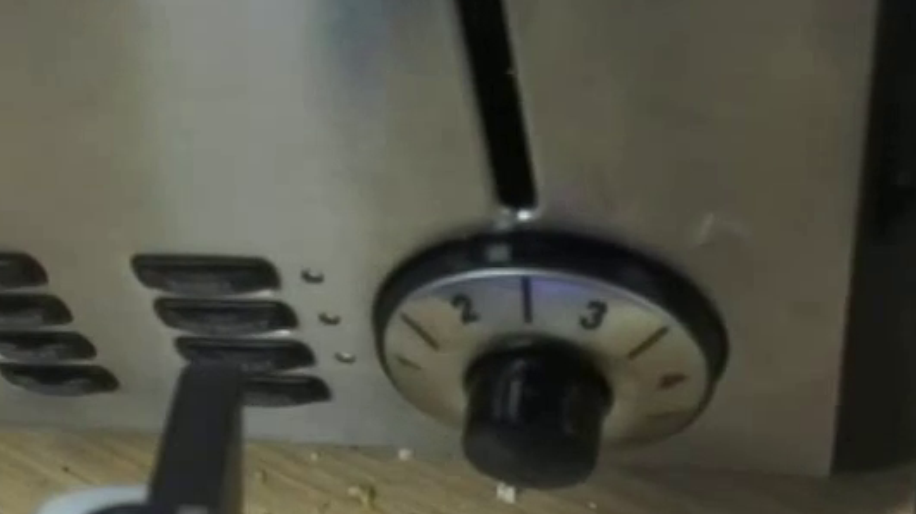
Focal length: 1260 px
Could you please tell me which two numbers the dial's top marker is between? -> Between 2 and 3
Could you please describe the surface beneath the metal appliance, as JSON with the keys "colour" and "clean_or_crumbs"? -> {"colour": "light brown", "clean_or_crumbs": "crumbs"}
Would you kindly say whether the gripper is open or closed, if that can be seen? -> Can't tell from this view
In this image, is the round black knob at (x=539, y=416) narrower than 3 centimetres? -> Yes.
